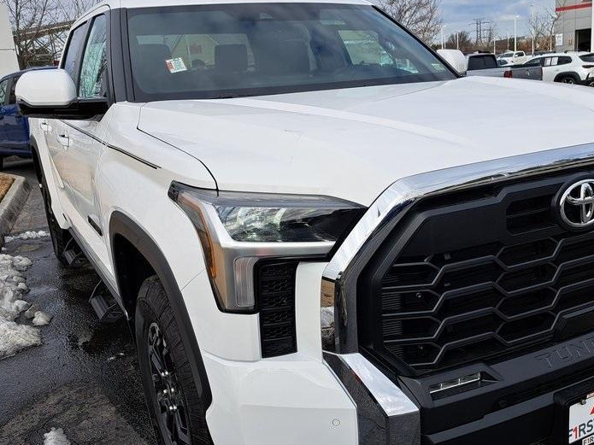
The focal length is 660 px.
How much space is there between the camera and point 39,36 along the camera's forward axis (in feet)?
110

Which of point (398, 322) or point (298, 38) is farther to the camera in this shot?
point (298, 38)

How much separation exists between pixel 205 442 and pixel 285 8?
8.19ft

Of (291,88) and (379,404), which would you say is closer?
(379,404)

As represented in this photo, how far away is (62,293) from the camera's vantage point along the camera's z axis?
5.45 meters

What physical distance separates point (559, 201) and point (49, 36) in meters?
36.9

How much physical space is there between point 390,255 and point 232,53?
1900 mm

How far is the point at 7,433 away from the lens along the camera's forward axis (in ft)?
10.7

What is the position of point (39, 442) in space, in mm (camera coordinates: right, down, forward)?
(-1219, 1043, 3158)

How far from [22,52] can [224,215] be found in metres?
34.7

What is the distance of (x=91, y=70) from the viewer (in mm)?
3917

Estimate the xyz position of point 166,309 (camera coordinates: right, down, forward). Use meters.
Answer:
(-0.45, 0.30, 2.28)

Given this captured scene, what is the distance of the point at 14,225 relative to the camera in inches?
331

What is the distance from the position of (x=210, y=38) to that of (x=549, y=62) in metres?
26.9

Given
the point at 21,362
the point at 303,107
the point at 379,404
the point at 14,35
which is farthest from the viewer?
the point at 14,35

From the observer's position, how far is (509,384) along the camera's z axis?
1.88m

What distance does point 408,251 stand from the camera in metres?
1.76

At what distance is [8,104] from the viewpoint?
11.9 meters

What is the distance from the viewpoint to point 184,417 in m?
2.39

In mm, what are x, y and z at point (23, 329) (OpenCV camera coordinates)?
(-1868, 732, 4576)

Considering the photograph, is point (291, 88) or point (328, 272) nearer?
point (328, 272)

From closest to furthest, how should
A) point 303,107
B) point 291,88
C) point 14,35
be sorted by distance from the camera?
point 303,107 → point 291,88 → point 14,35

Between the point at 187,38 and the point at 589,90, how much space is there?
6.25 feet
